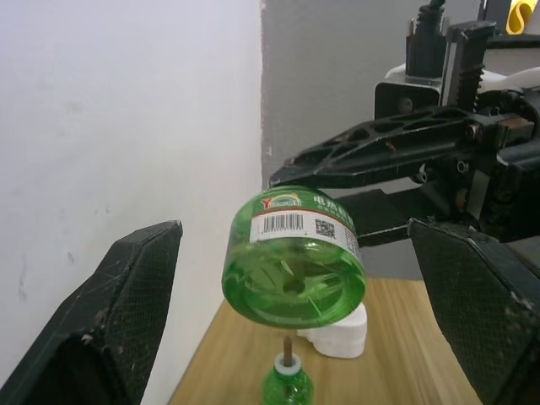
What's the bottle located at (293, 270)'s width? (in mm) A rough figure will do.
41 millimetres
Guess how far the bottle located at (293, 270) is from the lens. (in mm) A rough figure will do.
98 millimetres
